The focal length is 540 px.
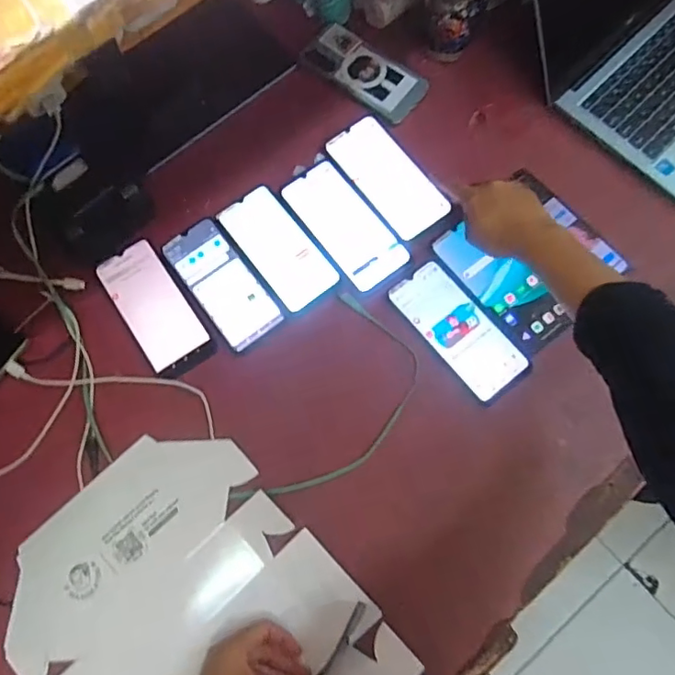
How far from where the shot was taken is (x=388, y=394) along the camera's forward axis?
23.10 inches

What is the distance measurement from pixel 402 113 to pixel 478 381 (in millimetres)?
351

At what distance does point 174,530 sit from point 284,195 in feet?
1.294

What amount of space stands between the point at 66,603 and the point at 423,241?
0.539 m

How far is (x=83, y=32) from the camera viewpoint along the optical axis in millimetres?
200

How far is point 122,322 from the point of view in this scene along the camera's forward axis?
596 mm

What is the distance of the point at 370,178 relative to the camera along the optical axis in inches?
25.89

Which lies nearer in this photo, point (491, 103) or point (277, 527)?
point (277, 527)

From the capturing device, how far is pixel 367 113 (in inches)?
26.93

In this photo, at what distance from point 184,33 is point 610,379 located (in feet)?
2.181

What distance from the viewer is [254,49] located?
78.3 cm

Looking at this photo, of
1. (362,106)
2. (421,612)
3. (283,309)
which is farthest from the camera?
(362,106)

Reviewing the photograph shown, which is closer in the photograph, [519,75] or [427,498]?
[427,498]

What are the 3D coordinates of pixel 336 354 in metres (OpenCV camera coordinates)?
(-0.003, 0.019, 0.597)

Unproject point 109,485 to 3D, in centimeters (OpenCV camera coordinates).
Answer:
(-23.6, 15.3, 54.1)

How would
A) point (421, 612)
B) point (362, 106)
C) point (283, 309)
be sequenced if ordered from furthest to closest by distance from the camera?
point (362, 106) → point (283, 309) → point (421, 612)

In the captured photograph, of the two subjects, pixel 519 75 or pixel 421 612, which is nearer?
pixel 421 612

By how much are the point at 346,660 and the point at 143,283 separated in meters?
0.444

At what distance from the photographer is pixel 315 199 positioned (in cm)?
64.4

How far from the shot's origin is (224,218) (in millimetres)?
634

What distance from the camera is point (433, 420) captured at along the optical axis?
0.581 metres

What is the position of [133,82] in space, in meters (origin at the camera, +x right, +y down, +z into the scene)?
(-0.266, -0.332, 0.682)

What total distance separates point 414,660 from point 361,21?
0.765 m
